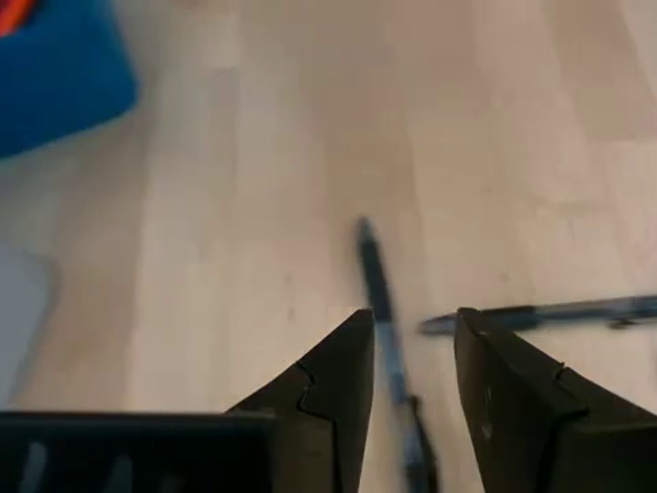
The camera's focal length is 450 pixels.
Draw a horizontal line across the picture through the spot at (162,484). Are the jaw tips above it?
Yes.
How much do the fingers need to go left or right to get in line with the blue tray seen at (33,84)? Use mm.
Just about 173 mm to the left.
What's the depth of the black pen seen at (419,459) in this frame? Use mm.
Around 186 mm.
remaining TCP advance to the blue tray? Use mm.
Looks like 125 mm.
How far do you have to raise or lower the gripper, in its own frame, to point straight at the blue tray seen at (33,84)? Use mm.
In the tool frame, the vertical correction needed to align with the blue tray seen at (33,84) is 59 mm up.
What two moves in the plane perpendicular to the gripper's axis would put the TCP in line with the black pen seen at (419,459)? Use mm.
To line the gripper up with the black pen seen at (419,459) in its own frame, it should move 8 mm to the right and 90 mm down.
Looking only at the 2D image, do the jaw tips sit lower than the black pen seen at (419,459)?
No.
